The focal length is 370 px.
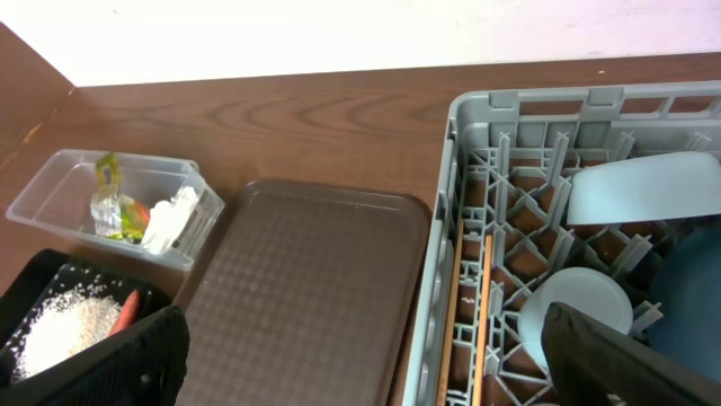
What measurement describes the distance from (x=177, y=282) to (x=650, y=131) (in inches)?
23.56

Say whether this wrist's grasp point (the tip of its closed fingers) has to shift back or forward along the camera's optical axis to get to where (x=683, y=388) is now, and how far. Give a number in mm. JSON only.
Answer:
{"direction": "back", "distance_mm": 39}

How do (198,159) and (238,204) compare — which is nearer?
(238,204)

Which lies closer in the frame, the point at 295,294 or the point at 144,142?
the point at 295,294

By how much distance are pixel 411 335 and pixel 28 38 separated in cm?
105.3

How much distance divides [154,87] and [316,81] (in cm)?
41.6

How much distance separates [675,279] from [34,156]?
3.665 ft

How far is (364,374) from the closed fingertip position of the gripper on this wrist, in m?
0.31

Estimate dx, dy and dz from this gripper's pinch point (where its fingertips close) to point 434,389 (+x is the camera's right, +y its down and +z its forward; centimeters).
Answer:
(6.9, 13.2, 22.7)

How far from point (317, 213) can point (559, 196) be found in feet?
0.95

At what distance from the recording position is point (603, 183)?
29.7cm

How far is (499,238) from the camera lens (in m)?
0.38

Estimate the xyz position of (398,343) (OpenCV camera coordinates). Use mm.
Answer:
(43, 148, 380)

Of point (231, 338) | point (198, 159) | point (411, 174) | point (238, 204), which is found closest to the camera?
point (231, 338)

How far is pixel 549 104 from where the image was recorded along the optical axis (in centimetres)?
40.6

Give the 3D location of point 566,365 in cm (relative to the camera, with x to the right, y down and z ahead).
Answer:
(4.9, 3.9, 8.5)

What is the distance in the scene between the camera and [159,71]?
0.80 metres

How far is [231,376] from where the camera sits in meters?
0.41

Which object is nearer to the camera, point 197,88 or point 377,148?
point 377,148

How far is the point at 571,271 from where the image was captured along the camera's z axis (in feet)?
0.89

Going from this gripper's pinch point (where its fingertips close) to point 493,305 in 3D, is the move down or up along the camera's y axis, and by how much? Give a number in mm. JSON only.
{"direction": "down", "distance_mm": 59}

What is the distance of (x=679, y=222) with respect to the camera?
0.34 m

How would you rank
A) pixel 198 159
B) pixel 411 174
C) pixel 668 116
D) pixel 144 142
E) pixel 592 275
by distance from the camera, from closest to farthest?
pixel 592 275 → pixel 668 116 → pixel 411 174 → pixel 198 159 → pixel 144 142

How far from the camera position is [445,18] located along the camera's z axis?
0.52 m

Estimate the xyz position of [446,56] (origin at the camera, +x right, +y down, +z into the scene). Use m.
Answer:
(0.141, -0.226, 0.572)

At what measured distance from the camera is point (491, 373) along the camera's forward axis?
1.093 feet

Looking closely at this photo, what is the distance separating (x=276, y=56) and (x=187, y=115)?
21.8cm
